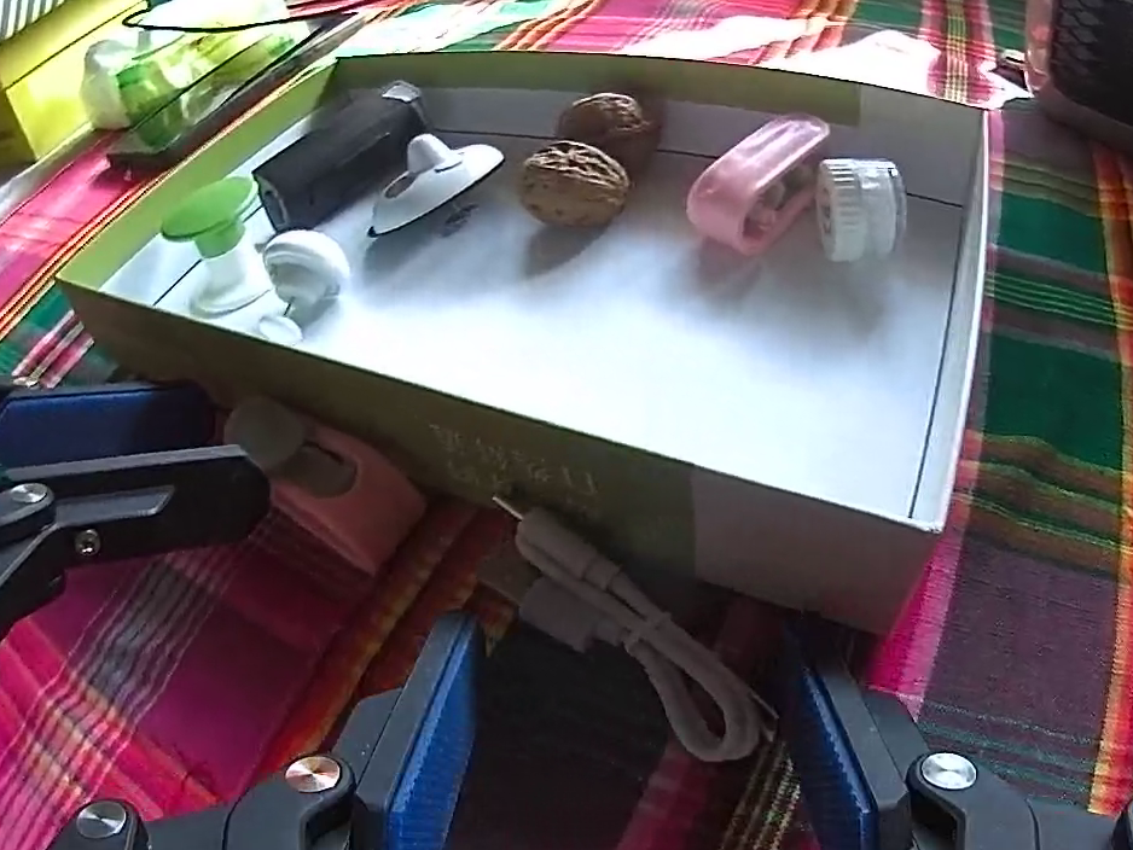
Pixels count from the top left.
- To reach the walnut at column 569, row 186, which way would the shallow green-rimmed box at column 757, row 425 need to slide across the image, right or left?
A: right B: left
- B
- If the robot picked up the shallow green-rimmed box at column 757, row 425, which way would it have to carry it in the image to reach the walnut, down or up?
A: down B: up
- B
- Suppose the fingers open to 1.4 centimeters. Is the walnut too wide to slip between them?
A: No B: Yes
- B
